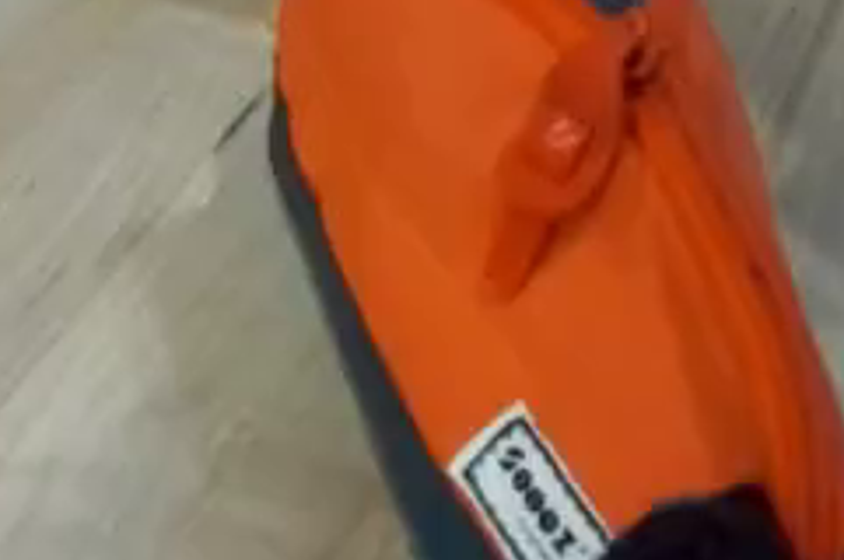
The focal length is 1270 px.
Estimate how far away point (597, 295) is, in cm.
20.6
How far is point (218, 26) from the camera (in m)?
0.361
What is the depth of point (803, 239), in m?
0.329
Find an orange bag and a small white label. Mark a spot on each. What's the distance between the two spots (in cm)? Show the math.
Orange bag: at (506, 85), depth ≈ 21.1 cm
Small white label: at (548, 530), depth ≈ 20.8 cm
Gap across the image ≈ 7.4 cm
Depth gap = 21.1 - 20.8 = 0.3 cm
Total distance = √(gap across the image² + depth gap²) = √(7.4² + 0.3²) = 7.4 cm
